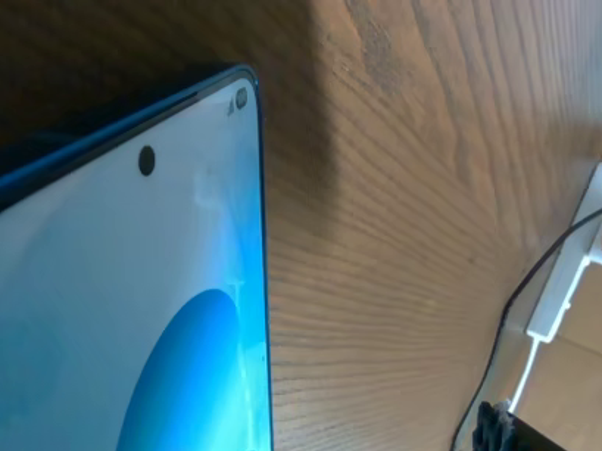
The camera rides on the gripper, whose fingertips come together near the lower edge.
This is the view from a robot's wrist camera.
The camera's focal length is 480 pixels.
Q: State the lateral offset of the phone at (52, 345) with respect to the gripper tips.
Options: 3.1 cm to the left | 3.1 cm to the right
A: 3.1 cm to the left
